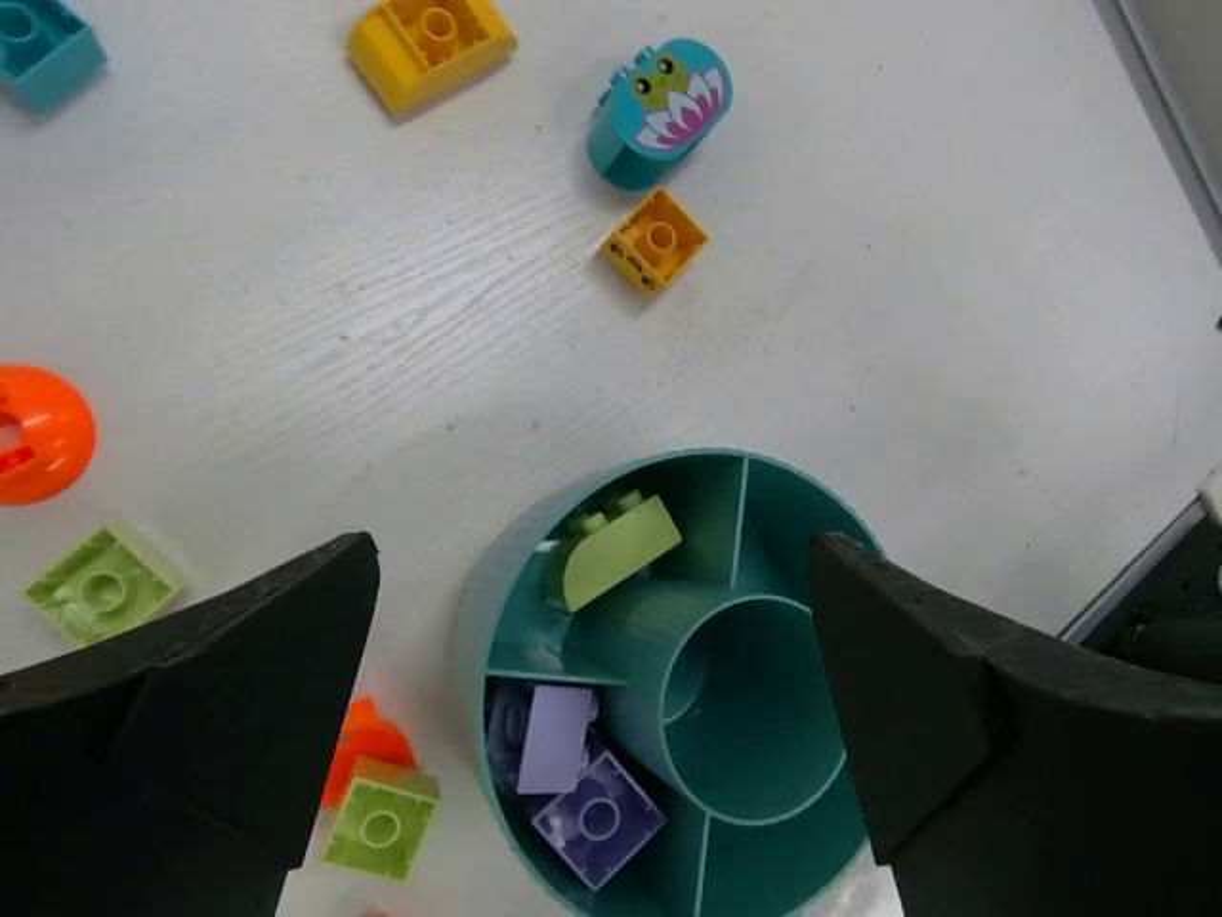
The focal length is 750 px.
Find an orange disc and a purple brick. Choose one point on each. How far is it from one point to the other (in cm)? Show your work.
Orange disc: at (48, 415), depth: about 24.7 cm
Purple brick: at (596, 826), depth: about 22.8 cm
Difference in the image plane: about 22.4 cm
Depth difference = 24.7 - 22.8 = 1.9 cm
Distance = sqrt(difference in the image plane^2 + depth difference^2) = sqrt(22.4^2 + 1.9^2) = 22.5 cm
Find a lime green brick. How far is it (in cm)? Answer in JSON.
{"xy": [111, 583], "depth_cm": 24.0}
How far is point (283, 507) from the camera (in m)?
0.28
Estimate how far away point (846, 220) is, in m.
0.37
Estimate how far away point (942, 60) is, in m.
0.40
